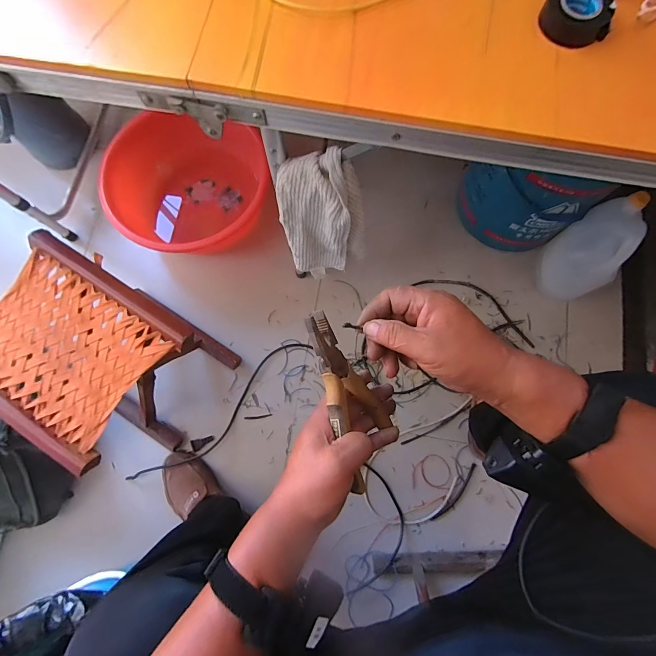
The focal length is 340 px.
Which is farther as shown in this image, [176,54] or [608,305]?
[608,305]

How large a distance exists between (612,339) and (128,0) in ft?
3.332

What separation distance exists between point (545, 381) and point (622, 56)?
329 millimetres

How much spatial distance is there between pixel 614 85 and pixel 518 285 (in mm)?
527

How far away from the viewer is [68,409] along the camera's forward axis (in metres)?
0.515

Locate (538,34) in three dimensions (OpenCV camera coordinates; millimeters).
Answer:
(199, -277, 332)

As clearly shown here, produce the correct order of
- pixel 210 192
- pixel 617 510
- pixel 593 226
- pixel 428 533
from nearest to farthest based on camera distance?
pixel 617 510 < pixel 593 226 < pixel 428 533 < pixel 210 192

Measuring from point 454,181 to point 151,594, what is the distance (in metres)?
0.892

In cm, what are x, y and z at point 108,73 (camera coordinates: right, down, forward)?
(-21.0, -24.3, 34.2)

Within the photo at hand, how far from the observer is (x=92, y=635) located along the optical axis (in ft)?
1.011

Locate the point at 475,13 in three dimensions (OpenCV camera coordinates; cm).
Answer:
(14.3, -30.3, 34.1)

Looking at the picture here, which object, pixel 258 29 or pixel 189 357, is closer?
pixel 258 29

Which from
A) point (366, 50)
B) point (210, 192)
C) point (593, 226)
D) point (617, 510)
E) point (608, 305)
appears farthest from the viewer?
point (210, 192)

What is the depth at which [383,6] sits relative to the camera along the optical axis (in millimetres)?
347

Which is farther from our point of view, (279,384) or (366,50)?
(279,384)

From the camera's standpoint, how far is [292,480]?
0.288 m

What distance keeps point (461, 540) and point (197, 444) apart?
0.605m

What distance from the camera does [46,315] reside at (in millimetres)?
545

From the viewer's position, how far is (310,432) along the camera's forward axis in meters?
0.307

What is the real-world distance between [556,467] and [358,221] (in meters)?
0.387

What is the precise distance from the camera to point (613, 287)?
0.782 m

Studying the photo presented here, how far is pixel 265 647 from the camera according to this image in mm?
254

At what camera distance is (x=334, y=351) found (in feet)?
1.064
